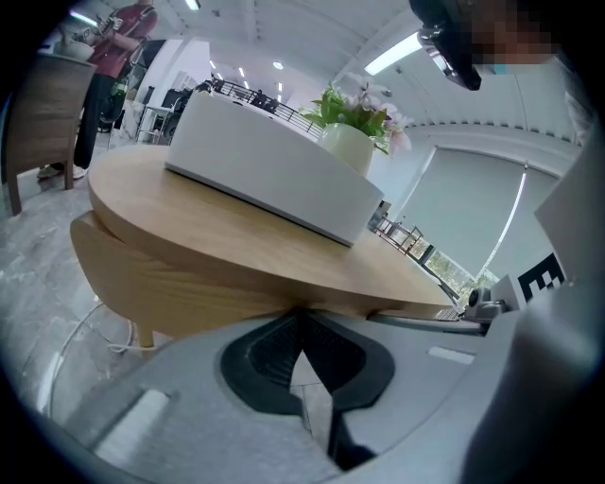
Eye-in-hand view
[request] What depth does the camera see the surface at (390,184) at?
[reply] 263.8 cm
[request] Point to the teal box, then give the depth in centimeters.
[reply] Not found
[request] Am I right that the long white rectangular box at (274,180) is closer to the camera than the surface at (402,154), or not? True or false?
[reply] True
